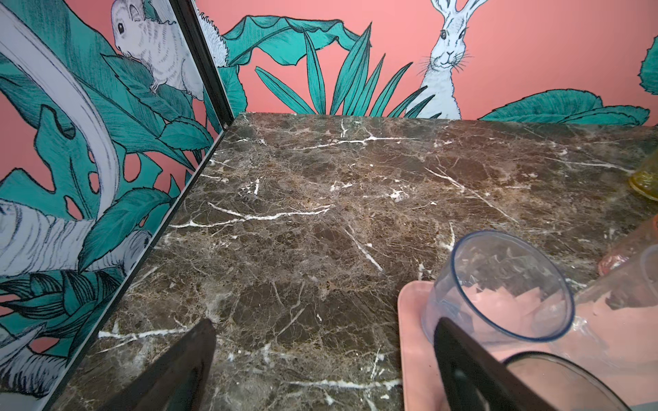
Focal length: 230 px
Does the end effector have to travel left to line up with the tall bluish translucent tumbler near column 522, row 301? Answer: no
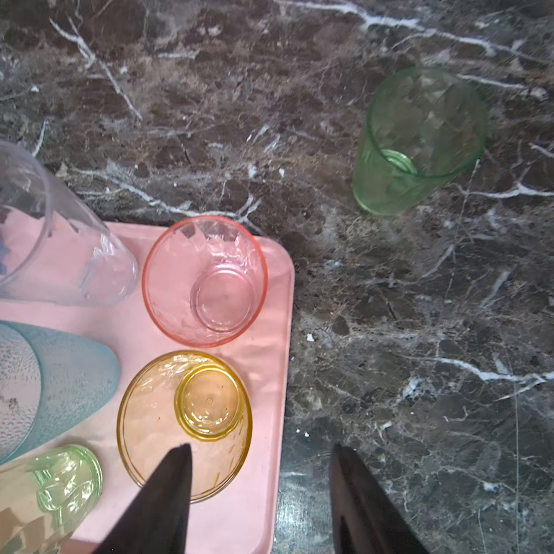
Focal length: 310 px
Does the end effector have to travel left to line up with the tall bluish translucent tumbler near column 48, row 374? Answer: yes
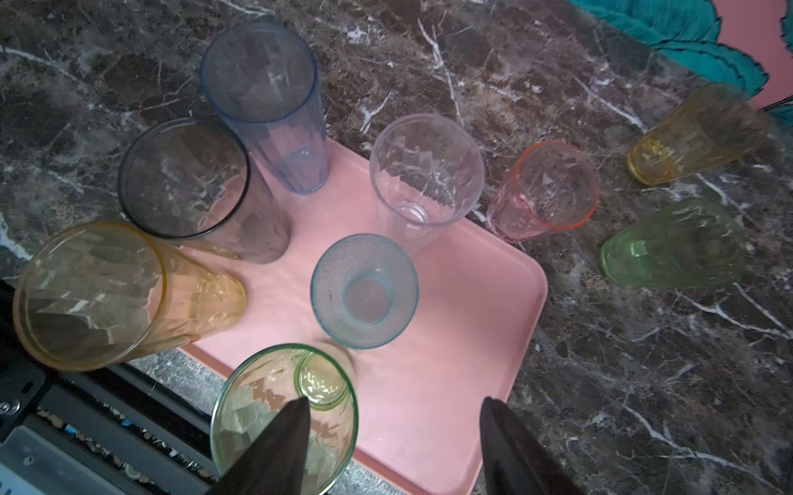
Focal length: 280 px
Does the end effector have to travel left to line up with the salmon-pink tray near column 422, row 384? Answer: no
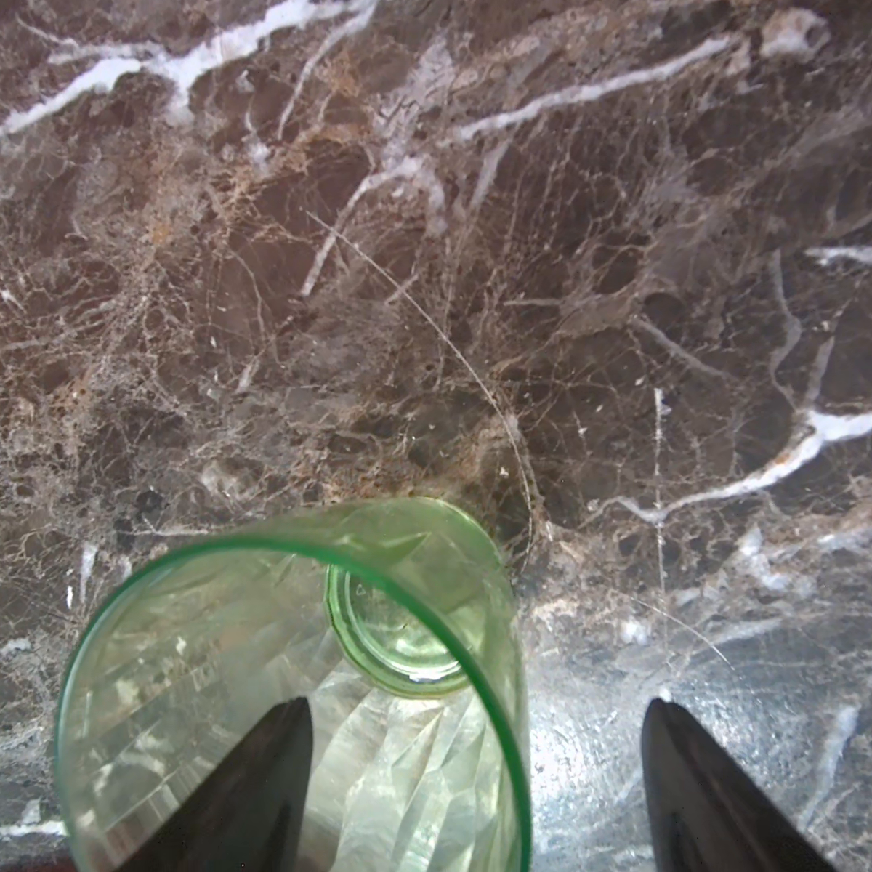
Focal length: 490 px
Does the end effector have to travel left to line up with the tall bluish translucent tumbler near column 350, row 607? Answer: yes
